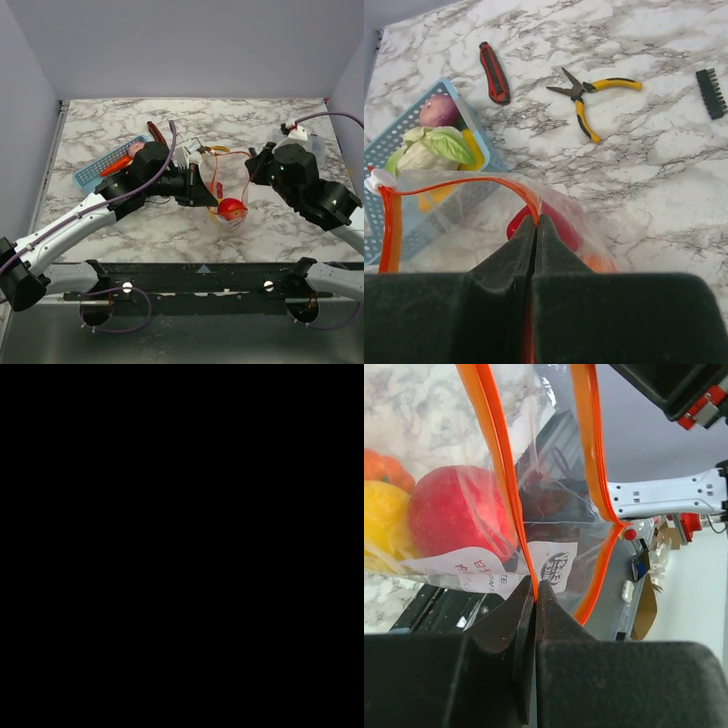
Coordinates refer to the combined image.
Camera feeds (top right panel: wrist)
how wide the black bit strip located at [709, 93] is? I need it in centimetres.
2.8cm.
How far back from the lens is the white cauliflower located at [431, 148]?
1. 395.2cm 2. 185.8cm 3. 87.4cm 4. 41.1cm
4
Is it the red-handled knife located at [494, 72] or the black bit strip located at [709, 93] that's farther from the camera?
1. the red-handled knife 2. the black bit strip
1
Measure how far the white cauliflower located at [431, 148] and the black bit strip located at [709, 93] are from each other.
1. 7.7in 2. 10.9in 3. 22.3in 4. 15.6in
4
